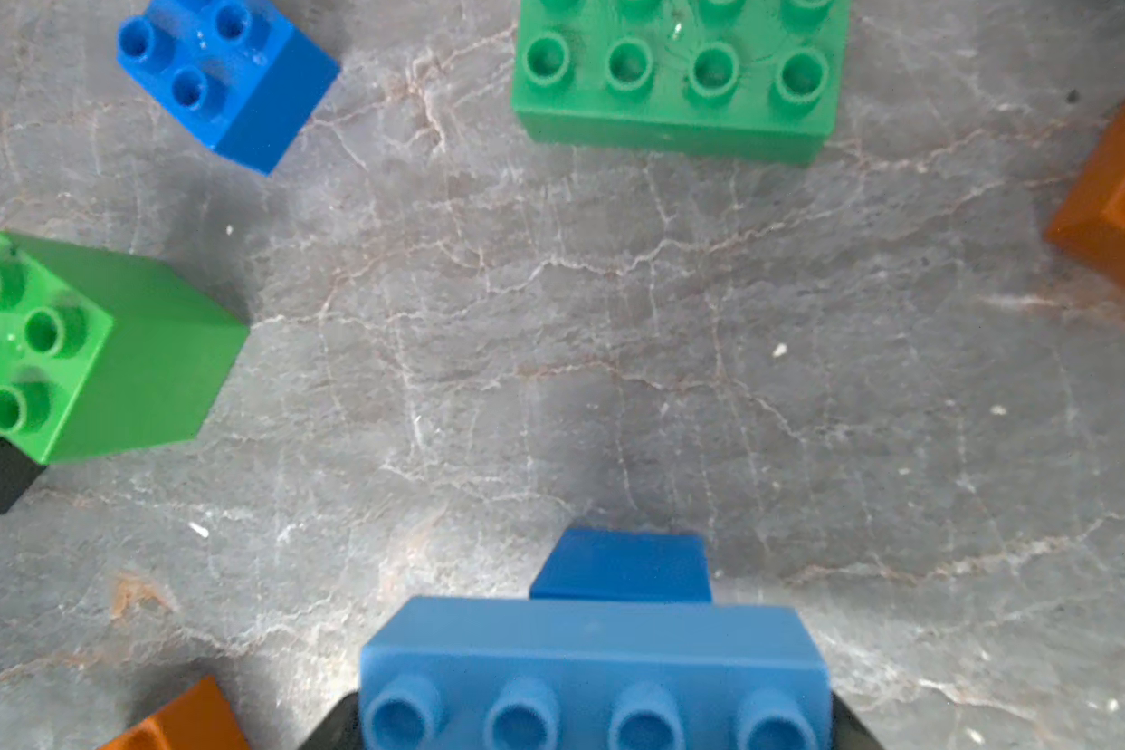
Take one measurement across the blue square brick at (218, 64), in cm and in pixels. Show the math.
Physical size: about 3.1 cm
Opposite edges: (173, 117), (271, 4)
Size in the image = sqrt((271 - 173)^2 + (117 - 4)^2) = 150 px
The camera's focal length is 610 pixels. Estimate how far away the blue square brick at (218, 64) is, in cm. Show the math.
Distance = focal length * physical size / size in the image = 610 * 3.1 / 150 = 12.6 cm
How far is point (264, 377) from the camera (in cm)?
15.3
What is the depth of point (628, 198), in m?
0.140
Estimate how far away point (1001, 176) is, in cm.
12.9
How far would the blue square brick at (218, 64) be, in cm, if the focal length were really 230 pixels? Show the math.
Distance = focal length * physical size / size in the image = 230 * 3.1 / 150 = 4.8 cm
